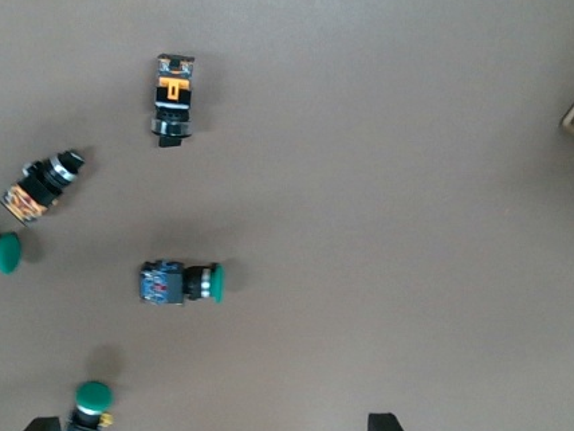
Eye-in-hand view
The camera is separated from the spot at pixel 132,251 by 0.50 m.
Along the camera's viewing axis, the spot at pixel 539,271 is 0.56 m out.
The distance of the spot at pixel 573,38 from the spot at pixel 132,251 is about 0.45 m.
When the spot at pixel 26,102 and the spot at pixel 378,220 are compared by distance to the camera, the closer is the spot at pixel 26,102.
